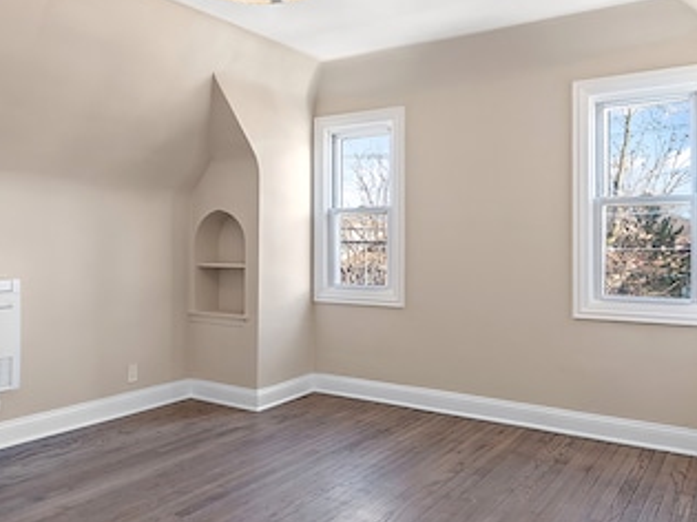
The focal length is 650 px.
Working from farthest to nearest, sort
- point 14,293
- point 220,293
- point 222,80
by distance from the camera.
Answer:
point 220,293
point 222,80
point 14,293

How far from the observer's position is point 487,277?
15.7 feet

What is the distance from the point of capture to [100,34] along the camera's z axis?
3.73m

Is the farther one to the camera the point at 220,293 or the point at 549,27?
the point at 220,293

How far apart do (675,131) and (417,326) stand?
2202 millimetres

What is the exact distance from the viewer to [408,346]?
16.8ft

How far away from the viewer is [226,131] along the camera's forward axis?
491 centimetres

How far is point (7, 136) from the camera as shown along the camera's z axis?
3831mm

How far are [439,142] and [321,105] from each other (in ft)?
3.69

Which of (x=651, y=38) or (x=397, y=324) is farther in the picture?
(x=397, y=324)

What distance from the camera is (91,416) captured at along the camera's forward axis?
4.56 meters

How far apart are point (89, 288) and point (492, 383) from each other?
296 cm

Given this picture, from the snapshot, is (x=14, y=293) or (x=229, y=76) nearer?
(x=14, y=293)

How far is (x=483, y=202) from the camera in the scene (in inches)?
188

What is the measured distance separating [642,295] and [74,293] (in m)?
3.80

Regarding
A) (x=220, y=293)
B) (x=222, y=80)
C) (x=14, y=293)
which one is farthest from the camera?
(x=220, y=293)

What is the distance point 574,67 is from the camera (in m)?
4.39

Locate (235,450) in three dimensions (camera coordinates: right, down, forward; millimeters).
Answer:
(-710, 1177, 4062)

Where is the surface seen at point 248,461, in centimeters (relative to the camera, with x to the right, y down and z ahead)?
(-60, 119, 387)

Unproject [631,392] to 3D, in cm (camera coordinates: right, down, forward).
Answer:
(179, 83, 427)

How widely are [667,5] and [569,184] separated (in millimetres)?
1193

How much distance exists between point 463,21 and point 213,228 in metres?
2.59

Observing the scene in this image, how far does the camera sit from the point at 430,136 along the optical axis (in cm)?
499
